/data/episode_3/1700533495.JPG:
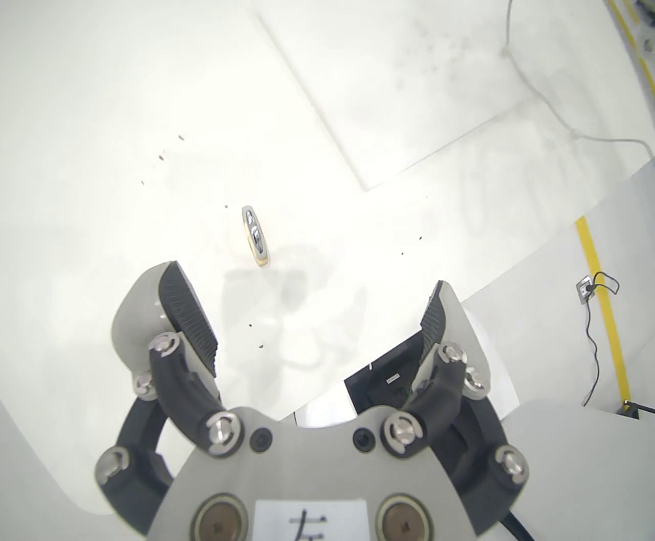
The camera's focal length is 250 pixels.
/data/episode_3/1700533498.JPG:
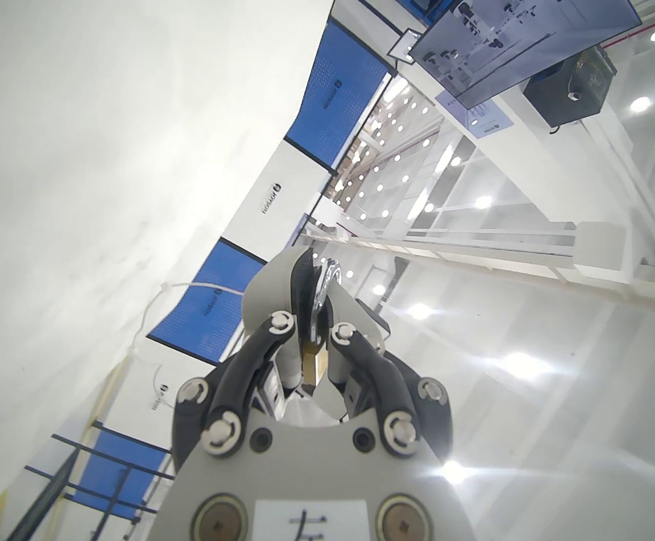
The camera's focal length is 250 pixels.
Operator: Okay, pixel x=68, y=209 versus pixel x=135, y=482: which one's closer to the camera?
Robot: Pixel x=68, y=209 is in front.
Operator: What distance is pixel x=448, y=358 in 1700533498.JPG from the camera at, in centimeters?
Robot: I'd estimate 675.4 centimetres.
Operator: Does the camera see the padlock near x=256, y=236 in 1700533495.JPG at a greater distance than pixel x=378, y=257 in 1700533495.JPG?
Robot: no
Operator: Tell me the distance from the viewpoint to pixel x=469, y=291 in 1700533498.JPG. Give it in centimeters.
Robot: Roughly 692.5 centimetres.
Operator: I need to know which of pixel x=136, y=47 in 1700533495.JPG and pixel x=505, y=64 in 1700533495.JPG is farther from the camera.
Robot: Probably pixel x=505, y=64 in 1700533495.JPG.
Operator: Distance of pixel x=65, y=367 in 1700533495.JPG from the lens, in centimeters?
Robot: I'd estimate 18.2 centimetres.
